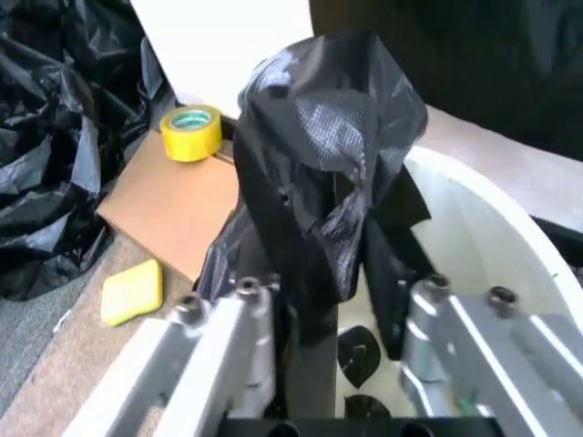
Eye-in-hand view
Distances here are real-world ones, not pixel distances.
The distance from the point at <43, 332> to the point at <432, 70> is 0.76 meters.
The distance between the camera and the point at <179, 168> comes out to 0.62 meters.
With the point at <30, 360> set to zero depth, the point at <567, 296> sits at -0.40 meters.
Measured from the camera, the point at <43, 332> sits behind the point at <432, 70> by 0.31 meters.
